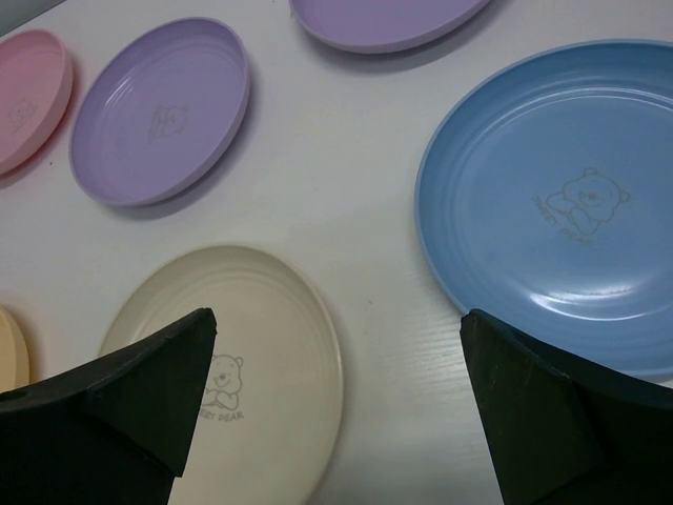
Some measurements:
Question: is the gripper left of the cream plate located at (269, 418)?
Answer: No.

Question: what's the camera-frame offset from the blue plate located at (545, 181) to the cream plate located at (269, 418) (left/right, up/down, forward/back)?
Answer: Left: 0.173 m / down: 0.151 m / forward: 0.012 m.

